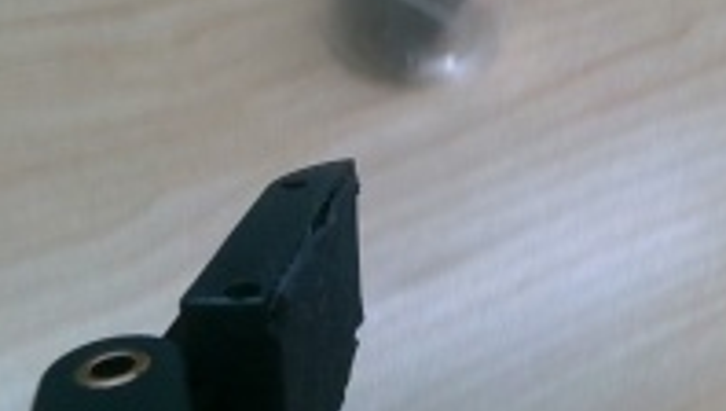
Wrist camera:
How far is pixel (515, 1) from where the picture was taken, in centimetres? 22.8
How far is pixel (199, 78) from where the picture was taken, in centimetres? 20.7
How far is pixel (566, 75) from where the picture was taken, in centimetres? 21.1
